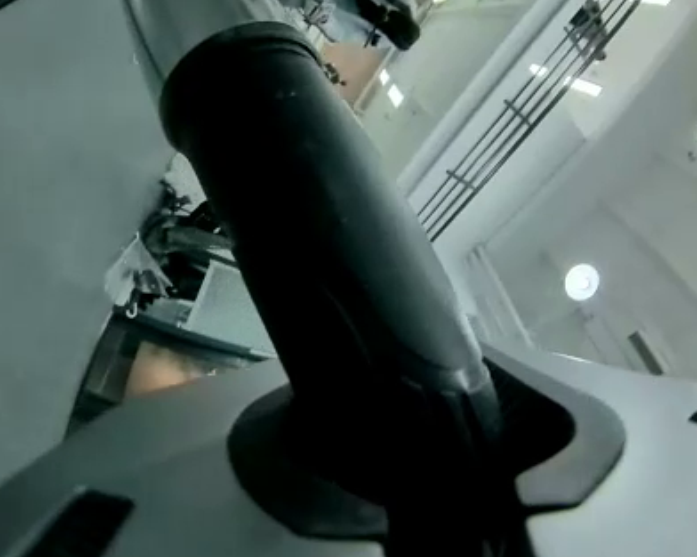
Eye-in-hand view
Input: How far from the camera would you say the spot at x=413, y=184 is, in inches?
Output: Roughly 137.1 inches.
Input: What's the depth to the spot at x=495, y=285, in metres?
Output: That's 4.313 metres.
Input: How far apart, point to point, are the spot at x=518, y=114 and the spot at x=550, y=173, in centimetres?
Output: I get 153.1 centimetres.
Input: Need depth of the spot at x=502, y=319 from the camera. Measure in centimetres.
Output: Estimated at 406.1 centimetres.
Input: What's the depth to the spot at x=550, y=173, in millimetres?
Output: That's 3578 millimetres.
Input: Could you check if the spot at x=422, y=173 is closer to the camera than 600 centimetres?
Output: Yep.
